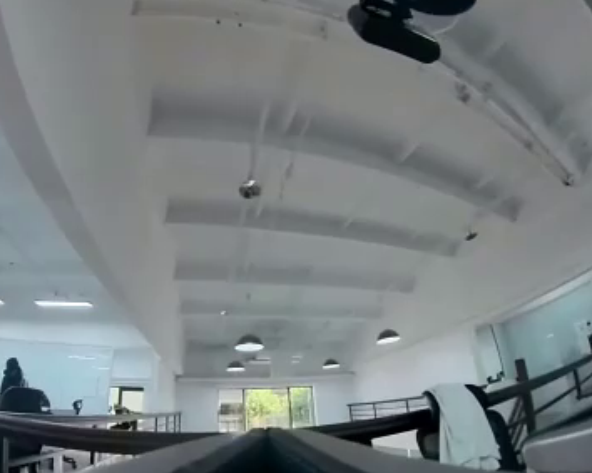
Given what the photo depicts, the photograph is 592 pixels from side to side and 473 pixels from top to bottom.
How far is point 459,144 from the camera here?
3.03 metres

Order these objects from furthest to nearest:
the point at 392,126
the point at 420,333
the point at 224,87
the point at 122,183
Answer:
the point at 420,333, the point at 392,126, the point at 224,87, the point at 122,183

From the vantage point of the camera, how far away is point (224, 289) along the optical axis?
5084 mm

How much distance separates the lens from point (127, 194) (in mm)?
2062

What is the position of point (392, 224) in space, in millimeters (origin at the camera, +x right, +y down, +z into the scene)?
(1635, -236, 4331)

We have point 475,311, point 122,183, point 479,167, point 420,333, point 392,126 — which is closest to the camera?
point 122,183

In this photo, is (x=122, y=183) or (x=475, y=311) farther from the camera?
(x=475, y=311)

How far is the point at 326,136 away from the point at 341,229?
5.620 feet

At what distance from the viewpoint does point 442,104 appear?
101.81 inches

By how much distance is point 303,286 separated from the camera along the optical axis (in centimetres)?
529.7

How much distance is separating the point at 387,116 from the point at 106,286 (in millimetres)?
3331

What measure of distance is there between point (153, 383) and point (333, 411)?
13.523ft

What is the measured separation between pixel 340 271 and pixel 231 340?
3.21 m

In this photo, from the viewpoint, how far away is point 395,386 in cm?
489.9

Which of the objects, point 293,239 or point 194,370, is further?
point 194,370

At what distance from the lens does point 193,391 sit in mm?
4820

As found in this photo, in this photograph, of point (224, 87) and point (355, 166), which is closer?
point (224, 87)

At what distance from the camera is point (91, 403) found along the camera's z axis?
3.03m

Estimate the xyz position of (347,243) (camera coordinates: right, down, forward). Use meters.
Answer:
(0.909, 0.105, 4.559)

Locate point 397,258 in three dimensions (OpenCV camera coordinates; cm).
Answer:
(206.4, 38.5, 508.1)

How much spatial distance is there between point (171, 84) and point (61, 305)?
4225mm

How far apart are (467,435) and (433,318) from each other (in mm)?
5008

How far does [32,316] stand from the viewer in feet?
10.58
